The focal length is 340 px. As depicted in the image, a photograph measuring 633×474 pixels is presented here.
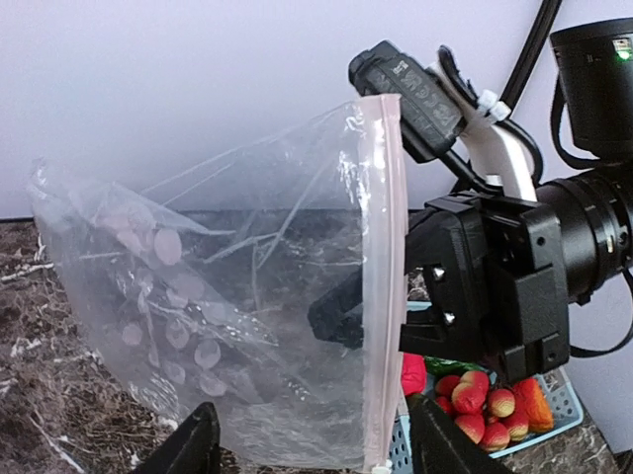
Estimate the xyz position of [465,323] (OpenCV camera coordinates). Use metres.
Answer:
(0.065, 0.035, 0.128)

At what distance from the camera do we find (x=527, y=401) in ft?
1.206

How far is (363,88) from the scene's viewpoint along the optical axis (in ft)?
0.429

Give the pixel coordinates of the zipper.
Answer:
(384,295)

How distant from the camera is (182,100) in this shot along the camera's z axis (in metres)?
0.442

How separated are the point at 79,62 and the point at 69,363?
1.258 feet

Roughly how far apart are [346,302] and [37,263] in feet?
1.521

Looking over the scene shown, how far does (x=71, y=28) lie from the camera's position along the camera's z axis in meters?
0.306

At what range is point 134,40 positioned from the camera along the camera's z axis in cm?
35.7

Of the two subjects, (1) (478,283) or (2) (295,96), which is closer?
(1) (478,283)

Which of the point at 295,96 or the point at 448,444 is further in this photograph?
the point at 295,96

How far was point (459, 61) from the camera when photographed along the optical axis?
54.6cm

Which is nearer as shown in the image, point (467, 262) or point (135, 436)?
point (467, 262)

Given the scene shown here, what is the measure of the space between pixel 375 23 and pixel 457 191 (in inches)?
18.98

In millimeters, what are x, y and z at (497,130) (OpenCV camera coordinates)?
(75, -43, 116)

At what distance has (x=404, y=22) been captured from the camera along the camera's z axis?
464mm

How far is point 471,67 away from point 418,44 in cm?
14.7

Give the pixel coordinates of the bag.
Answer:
(248, 316)

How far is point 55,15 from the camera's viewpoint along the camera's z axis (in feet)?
0.935
